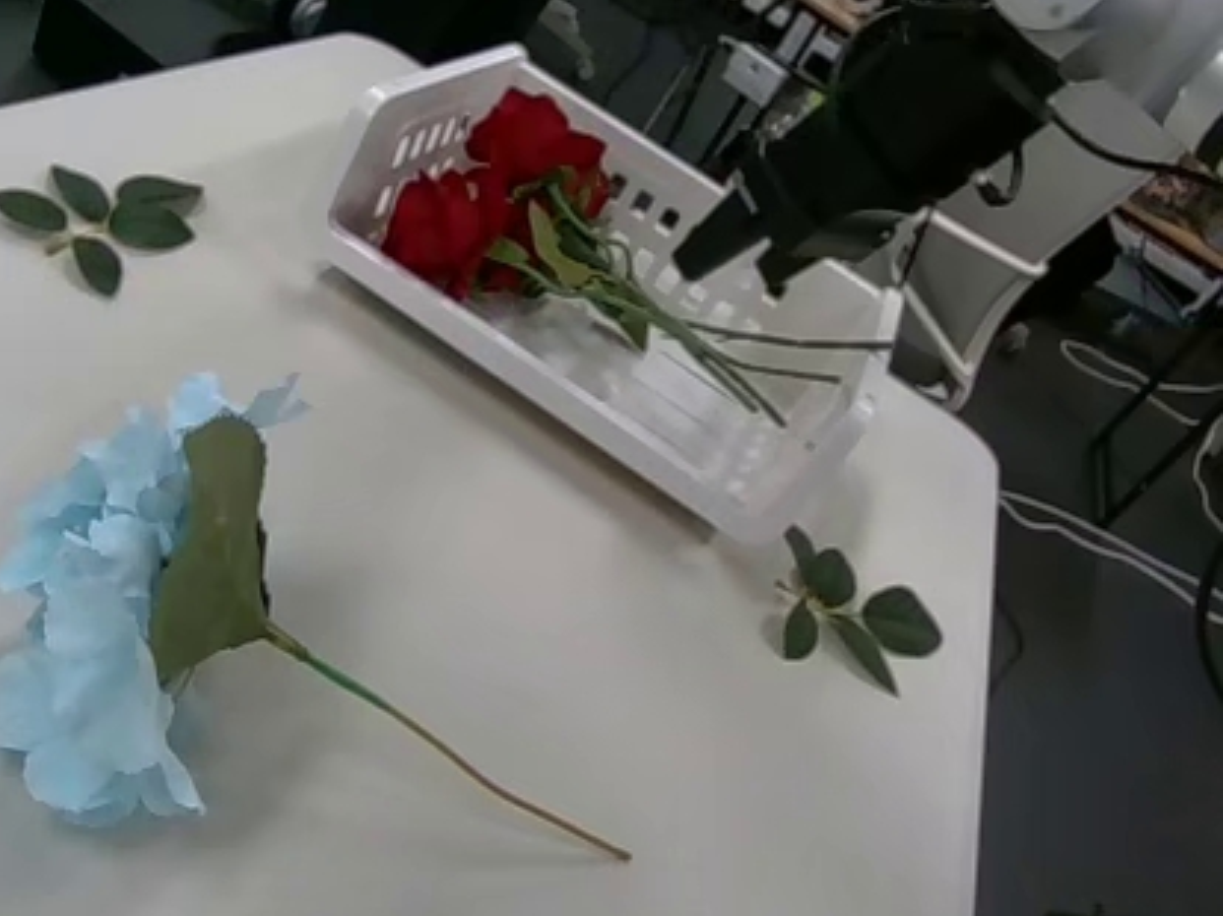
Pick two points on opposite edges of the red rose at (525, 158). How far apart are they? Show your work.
True size ≈ 6.4 cm
Opposite edges: (505, 182), (564, 115)
Size in the image = √((564 - 505)² + (182 - 115)²) = 89 px
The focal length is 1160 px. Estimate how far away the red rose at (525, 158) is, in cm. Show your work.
Distance = focal length · true size / size in the image = 1160 · 6.4 / 89 = 83.4 cm
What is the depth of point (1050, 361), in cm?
366.0
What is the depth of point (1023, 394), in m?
3.314
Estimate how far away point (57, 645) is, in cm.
37.0
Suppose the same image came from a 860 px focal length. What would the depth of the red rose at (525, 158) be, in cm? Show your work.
Distance = focal length · true size / size in the image = 860 · 6.4 / 89 = 61.8 cm
